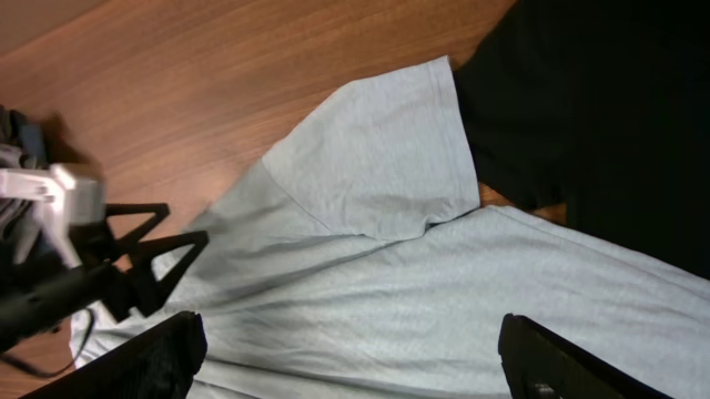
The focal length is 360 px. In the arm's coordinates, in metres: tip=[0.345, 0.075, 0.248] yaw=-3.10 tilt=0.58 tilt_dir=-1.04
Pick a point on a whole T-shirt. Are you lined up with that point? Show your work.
Whole T-shirt: at (353, 284)
Where the gripper would land: (433, 255)
Gap right in the image ≈ -0.079 m
Gap up in the image ≈ -0.031 m
Image right, in the arm's axes = (cos(yaw), sin(yaw)) = (cos(-3.10), sin(-3.10)) = (-0.999, -0.042)
Image up, in the arm's axes = (-sin(yaw), cos(yaw)) = (0.042, -0.999)
Move = gap right · image right + gap up · image up = -0.079 · (-0.999, -0.042) + (-0.031) · (0.042, -0.999) = (0.078, 0.034) m
New position = tip + move = (0.345, 0.075) + (0.078, 0.034) = (0.423, 0.109) m
Length of the move = √(0.078² + 0.034²) = 0.085 m
Lined up (within 0.02 m)? 0.085 ≥ 0.02, so no
